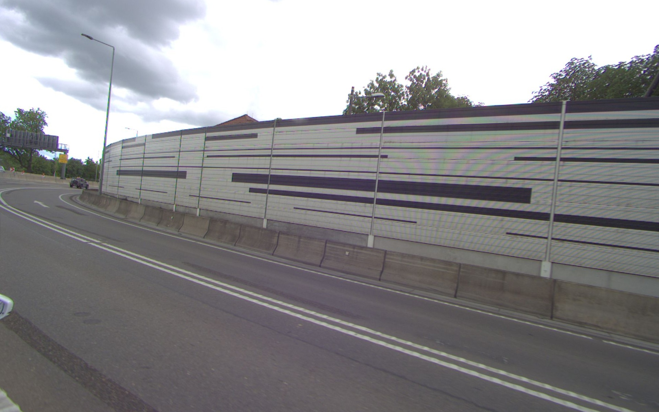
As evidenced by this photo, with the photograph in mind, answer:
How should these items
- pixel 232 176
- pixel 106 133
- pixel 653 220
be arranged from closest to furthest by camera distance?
pixel 653 220 < pixel 232 176 < pixel 106 133

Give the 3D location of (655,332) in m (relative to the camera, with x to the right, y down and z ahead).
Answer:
(6.33, 2.21, 6.60)

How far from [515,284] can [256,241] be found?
8309 mm

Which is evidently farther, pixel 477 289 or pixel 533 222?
pixel 533 222

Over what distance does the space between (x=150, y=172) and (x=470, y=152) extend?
745 inches

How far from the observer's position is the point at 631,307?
6.88 metres

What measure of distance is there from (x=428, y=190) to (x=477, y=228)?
179cm

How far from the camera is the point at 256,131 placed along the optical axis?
583 inches

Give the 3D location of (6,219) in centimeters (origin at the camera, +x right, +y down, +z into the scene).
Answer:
(-1082, 15, 1130)

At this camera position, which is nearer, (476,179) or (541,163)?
(541,163)

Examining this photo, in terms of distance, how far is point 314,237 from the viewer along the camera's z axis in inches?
501

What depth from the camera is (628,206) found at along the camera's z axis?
8012mm

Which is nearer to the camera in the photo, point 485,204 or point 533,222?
point 533,222

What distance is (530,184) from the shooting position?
9047 mm

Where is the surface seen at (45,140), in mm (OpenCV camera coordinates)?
(-55555, -13914, 65984)

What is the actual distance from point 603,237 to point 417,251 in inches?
180

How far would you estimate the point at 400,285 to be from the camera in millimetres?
9074

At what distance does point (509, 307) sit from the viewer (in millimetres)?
7788

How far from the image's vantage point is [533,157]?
9.02 m

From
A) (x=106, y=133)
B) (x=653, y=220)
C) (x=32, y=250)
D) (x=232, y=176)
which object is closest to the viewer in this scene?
(x=32, y=250)

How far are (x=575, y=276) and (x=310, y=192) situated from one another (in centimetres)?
854

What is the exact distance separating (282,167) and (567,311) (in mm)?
10312

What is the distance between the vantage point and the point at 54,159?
64.2 m
